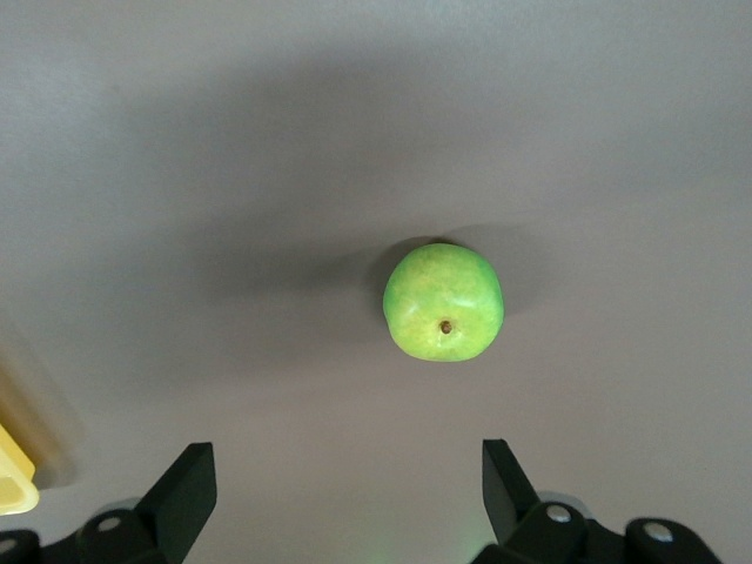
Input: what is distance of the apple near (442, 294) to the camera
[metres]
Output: Its depth is about 0.29 metres.
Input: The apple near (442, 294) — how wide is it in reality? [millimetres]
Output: 78 millimetres, roughly.
